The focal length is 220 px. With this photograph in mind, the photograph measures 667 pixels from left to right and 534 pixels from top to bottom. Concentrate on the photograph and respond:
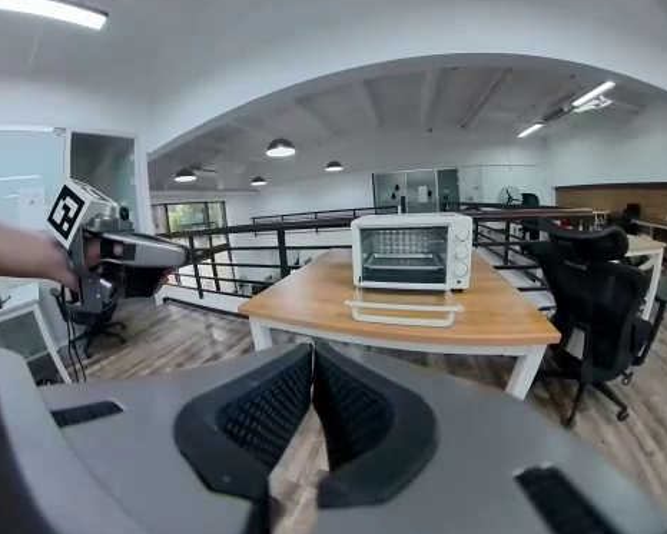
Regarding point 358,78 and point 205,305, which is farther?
point 205,305

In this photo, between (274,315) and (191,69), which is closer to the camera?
(274,315)

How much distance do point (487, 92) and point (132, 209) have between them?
6.903 m

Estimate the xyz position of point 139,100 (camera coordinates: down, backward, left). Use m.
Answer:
(-2.241, -1.777, 2.714)

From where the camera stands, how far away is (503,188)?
542.8cm

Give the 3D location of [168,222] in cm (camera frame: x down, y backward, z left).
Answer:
(-117.2, -514.9, 478.9)

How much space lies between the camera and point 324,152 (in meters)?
6.030

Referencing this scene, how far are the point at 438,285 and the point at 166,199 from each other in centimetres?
652.1

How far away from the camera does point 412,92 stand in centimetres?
362.6

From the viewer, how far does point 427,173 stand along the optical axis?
20.231 ft

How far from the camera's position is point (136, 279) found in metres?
0.241

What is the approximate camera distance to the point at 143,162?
6.889ft

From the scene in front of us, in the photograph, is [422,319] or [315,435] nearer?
[422,319]

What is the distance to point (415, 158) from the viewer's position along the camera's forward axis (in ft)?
19.063

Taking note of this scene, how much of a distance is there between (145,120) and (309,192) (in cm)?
505.7

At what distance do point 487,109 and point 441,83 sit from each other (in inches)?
74.85

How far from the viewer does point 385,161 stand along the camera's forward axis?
6017 millimetres

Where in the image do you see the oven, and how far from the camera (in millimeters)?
[411,252], 996 millimeters
